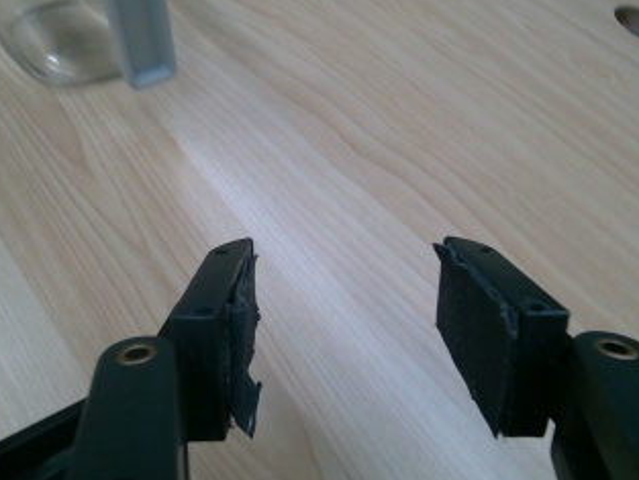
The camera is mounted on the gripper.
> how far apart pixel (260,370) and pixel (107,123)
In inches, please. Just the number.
5.2
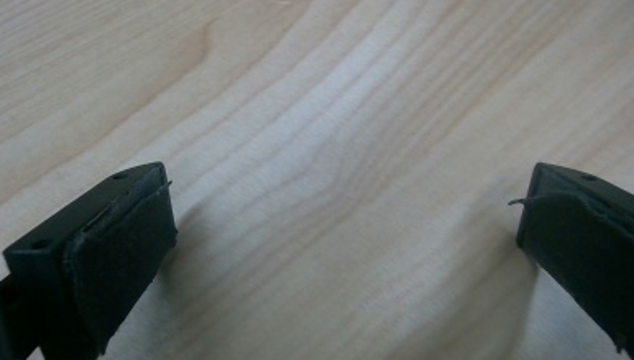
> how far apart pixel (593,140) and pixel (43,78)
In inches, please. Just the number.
7.0
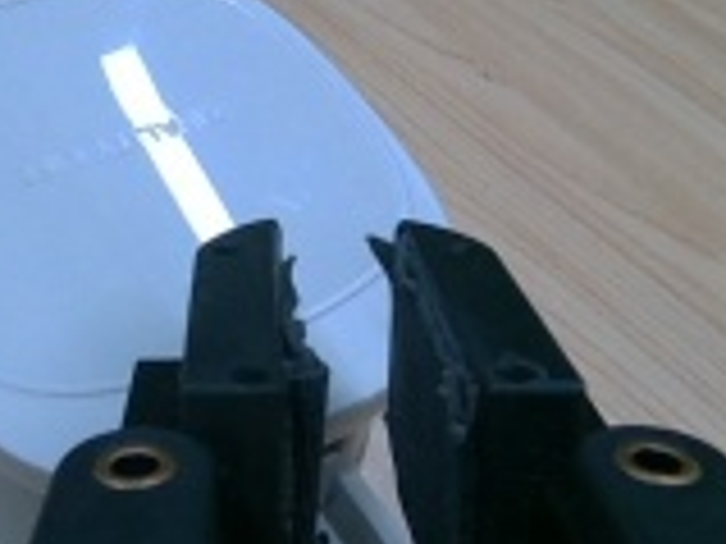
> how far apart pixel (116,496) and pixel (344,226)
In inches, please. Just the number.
2.6
